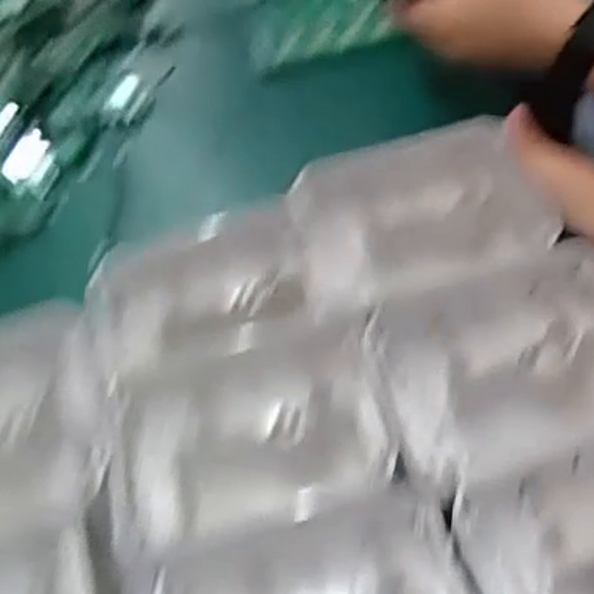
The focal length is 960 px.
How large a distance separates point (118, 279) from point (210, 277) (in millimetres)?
51

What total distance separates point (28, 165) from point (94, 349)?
0.607 ft

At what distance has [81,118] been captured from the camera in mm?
672

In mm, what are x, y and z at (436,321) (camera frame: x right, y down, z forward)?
(75, 12, 513)

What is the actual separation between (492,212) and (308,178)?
104 millimetres

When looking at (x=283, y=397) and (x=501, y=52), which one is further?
(x=501, y=52)

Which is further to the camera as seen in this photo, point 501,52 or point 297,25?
point 297,25

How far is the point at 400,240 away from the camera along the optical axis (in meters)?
0.530

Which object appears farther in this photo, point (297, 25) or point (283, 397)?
point (297, 25)

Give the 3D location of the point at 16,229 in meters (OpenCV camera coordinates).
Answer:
(-0.177, -0.045, 0.640)

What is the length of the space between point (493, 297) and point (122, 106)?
31.1 centimetres

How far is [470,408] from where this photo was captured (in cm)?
50.0

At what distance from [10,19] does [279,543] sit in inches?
16.69

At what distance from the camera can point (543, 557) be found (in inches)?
17.37

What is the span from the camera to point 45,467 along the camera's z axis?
0.482 meters

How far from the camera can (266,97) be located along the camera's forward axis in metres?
0.710

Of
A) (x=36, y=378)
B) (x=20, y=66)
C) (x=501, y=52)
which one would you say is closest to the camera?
(x=36, y=378)

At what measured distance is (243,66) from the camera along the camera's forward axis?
0.696m

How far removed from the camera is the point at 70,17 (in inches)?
27.12

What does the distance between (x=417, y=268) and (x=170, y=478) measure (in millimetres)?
167

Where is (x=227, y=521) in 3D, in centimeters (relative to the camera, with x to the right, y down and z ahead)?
(-3.0, 10.0, 45.0)

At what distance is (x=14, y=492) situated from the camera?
1.561 feet

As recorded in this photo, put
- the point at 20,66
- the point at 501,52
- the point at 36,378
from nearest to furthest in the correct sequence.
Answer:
the point at 36,378
the point at 501,52
the point at 20,66
